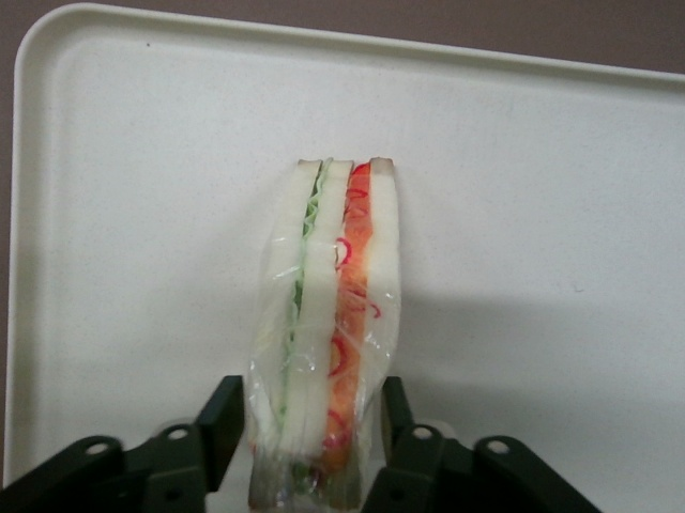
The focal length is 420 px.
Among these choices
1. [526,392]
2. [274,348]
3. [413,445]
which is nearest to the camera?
[413,445]

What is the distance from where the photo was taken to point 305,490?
0.11m

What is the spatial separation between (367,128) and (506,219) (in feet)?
0.27

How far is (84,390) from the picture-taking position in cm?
21.0

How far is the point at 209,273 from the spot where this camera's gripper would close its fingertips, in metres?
0.09

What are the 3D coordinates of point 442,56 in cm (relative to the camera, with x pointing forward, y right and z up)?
(19.8, 4.7, 9.9)

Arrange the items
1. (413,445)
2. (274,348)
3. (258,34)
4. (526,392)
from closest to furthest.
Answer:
1. (413,445)
2. (274,348)
3. (258,34)
4. (526,392)

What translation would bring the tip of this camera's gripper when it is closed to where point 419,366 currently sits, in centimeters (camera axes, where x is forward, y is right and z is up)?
(5.0, 5.0, -0.1)

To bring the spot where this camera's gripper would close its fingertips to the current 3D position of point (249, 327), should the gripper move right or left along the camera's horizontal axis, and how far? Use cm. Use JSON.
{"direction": "left", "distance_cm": 3.6}

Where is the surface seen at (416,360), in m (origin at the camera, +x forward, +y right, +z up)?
(0.213, 0.037, -0.051)

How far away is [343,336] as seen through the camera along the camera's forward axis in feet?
0.44

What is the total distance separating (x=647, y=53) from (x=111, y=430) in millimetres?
329

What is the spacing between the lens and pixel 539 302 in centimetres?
21.3

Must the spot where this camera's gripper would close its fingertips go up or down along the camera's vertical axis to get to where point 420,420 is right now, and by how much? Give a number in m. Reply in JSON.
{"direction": "down", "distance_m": 0.031}

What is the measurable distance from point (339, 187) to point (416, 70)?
0.08 m

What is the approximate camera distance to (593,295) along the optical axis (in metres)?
0.21

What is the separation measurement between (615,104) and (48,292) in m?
0.30

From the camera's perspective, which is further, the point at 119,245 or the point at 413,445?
the point at 119,245

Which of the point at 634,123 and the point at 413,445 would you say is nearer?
the point at 413,445

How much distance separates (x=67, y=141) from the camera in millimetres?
200

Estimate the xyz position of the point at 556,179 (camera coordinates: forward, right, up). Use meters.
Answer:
(0.208, 0.106, 0.042)

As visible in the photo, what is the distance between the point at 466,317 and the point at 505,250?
0.130 ft

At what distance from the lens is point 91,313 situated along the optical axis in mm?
207

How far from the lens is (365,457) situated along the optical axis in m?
0.12

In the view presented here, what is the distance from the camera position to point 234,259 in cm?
20.7

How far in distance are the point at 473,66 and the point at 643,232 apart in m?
0.12

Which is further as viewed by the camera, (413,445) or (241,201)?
(241,201)
